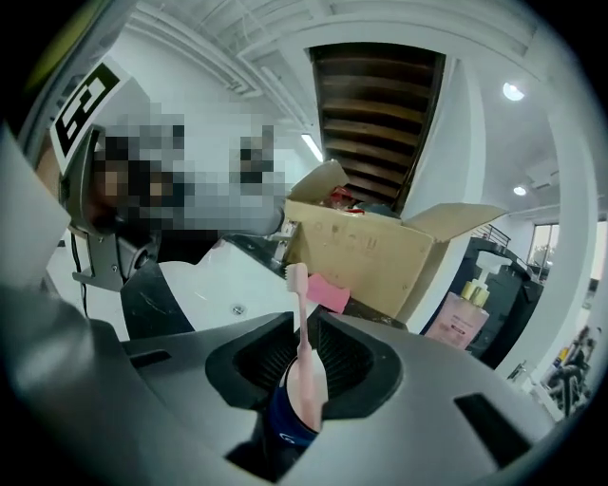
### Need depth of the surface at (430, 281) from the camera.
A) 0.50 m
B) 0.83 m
A

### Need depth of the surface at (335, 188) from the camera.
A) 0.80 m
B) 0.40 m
A

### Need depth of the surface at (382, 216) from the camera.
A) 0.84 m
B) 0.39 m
A

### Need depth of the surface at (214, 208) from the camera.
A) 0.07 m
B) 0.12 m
A

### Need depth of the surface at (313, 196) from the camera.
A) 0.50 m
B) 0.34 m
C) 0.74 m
C

